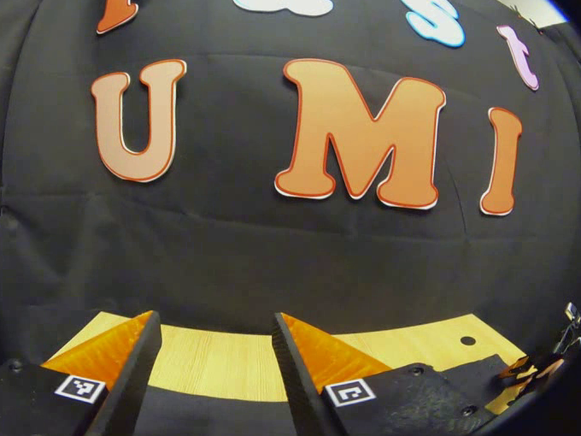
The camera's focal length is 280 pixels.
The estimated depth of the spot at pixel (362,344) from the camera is 662 mm.
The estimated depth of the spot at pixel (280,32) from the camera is 496 mm.
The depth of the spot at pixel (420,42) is 486 mm.
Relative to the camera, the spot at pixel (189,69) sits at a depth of 519 mm.
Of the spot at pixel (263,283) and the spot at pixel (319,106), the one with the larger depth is the spot at pixel (263,283).
